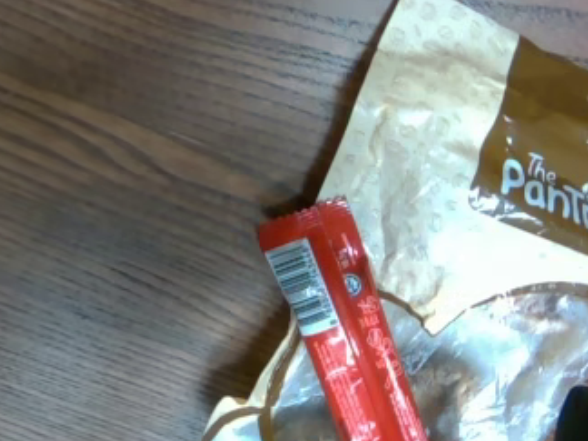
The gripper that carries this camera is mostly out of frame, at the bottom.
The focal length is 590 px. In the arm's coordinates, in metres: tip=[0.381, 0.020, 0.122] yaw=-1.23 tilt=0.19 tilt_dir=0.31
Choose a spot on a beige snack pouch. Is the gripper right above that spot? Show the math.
Beige snack pouch: at (554, 202)
Going straight down, the gripper lands at: (229, 213)
Error right in the image ~ 0.106 m
Error up in the image ~ 0.012 m
Image right, in the arm's axes = (cos(yaw), sin(yaw)) = (cos(-1.23), sin(-1.23)) = (0.334, -0.942)
Image up, in the arm's axes = (-sin(yaw), cos(yaw)) = (0.942, 0.334)
Move = error right * image right + error up * image up = 0.106 * (0.334, -0.942) + 0.012 * (0.942, 0.334) = (0.047, -0.096) m
Goal = tip + move = (0.381, 0.020) + (0.047, -0.096) = (0.428, -0.076) m
Length of the move = sqrt(0.047**2 + (-0.096)**2) = 0.107 m
Lined up (within 0.02 m)? 0.107 >= 0.02, so no
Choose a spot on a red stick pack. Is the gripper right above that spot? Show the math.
Red stick pack: at (313, 247)
Going straight down, the gripper lands at: (229, 213)
Error right in the image ~ 0.029 m
Error up in the image ~ -0.006 m
Image right, in the arm's axes = (cos(yaw), sin(yaw)) = (cos(-1.23), sin(-1.23)) = (0.334, -0.942)
Image up, in the arm's axes = (-sin(yaw), cos(yaw)) = (0.942, 0.334)
Move = error right * image right + error up * image up = 0.029 * (0.334, -0.942) + (-0.006) * (0.942, 0.334) = (0.004, -0.029) m
Goal = tip + move = (0.381, 0.020) + (0.004, -0.029) = (0.385, -0.009) m
Length of the move = sqrt(0.004**2 + (-0.029)**2) = 0.029 m
Lined up (within 0.02 m)? 0.029 >= 0.02, so no
